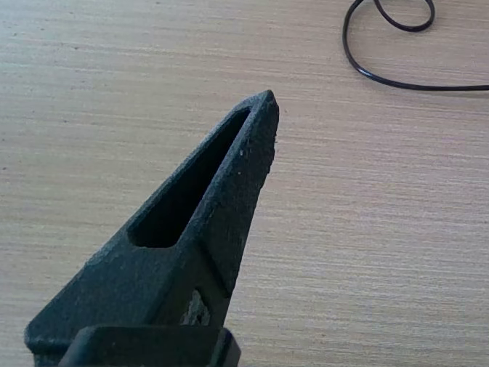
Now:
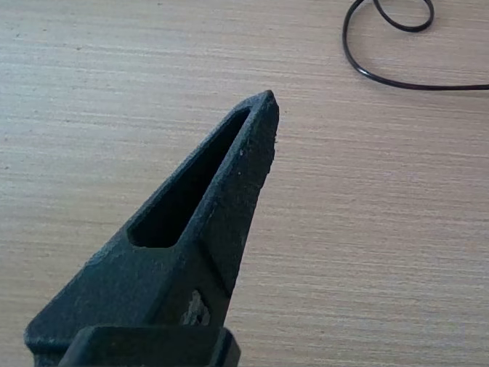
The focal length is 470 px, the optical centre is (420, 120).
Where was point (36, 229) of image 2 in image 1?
[34, 231]
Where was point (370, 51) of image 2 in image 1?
[371, 51]
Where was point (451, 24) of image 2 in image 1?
[452, 24]
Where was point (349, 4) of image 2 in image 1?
[350, 4]
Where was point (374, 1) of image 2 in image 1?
[375, 0]
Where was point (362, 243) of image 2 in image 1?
[362, 246]
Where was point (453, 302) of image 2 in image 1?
[454, 305]
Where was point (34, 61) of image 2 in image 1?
[32, 60]
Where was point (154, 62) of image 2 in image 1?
[153, 62]
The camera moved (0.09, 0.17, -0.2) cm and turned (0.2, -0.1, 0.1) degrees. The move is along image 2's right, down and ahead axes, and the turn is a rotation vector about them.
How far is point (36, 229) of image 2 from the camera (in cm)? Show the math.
In image 1: (34, 231)
Lens distortion: small
Corrected for the turn = (34, 231) rotated by (-0.2, 0.1, -0.1) degrees = (35, 233)
Shift in y = 233 − 229 = 4 px, too small to triangulate
Depth ≈ 24.5 cm
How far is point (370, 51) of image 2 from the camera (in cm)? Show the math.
In image 1: (371, 51)
Lens distortion: small
Corrected for the turn = (371, 51) rotated by (-0.2, 0.1, -0.1) degrees = (372, 53)
Shift in x = 372 − 370 = 2 px, too small to triangulate
Depth ≈ 35.3 cm
